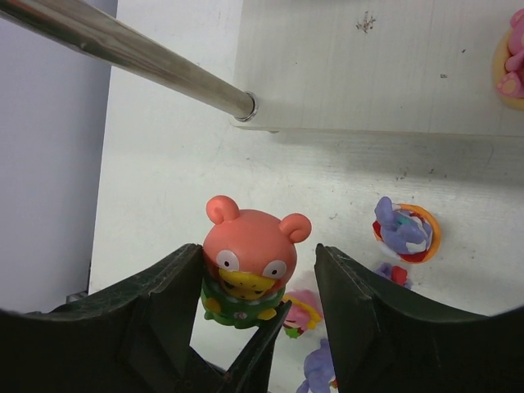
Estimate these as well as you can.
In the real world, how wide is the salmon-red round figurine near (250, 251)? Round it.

0.04 metres.

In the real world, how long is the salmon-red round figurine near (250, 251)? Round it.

0.05 metres.

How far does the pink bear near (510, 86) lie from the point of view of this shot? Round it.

0.19 metres.

